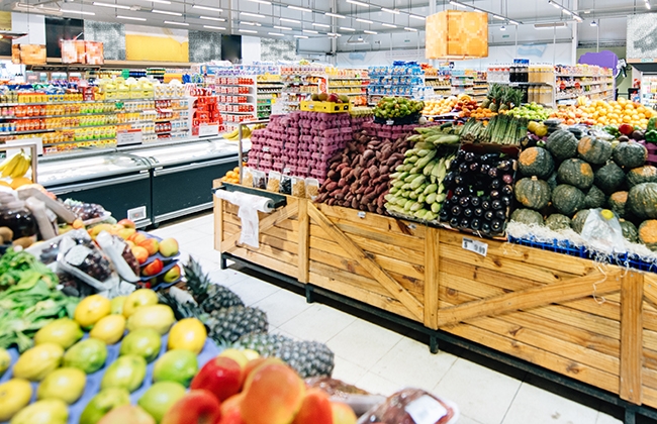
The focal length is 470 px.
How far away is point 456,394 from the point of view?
2984 millimetres

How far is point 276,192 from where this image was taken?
4.52 metres

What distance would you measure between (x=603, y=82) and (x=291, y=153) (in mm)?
19296

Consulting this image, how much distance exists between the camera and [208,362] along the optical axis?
1.20m

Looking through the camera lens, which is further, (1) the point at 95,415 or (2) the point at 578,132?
(2) the point at 578,132

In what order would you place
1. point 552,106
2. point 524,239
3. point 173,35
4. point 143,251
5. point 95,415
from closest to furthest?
1. point 95,415
2. point 143,251
3. point 524,239
4. point 552,106
5. point 173,35

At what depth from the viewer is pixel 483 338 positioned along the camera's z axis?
3.19m

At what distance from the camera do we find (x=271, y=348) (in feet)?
5.61

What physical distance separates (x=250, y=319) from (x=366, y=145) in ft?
8.95

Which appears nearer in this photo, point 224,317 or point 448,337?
point 224,317

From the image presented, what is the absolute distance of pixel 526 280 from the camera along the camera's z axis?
9.74 ft

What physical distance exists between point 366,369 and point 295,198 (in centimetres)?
166

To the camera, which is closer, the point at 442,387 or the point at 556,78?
the point at 442,387

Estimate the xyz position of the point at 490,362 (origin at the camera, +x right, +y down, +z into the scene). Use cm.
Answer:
(114, 107, 334)

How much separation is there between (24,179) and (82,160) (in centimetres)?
379

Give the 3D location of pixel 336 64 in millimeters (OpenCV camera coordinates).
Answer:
(528, -10305, 32938)

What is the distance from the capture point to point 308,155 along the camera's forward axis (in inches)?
171

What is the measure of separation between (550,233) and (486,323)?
0.74 meters

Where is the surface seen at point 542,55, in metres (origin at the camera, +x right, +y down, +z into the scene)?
(11.59, -8.52, 25.66)

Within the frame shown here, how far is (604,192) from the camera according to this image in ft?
9.82

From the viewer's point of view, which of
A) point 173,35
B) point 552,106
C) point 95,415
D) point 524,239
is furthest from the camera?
point 173,35

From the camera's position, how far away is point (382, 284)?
12.1ft

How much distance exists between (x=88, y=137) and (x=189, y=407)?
815 centimetres
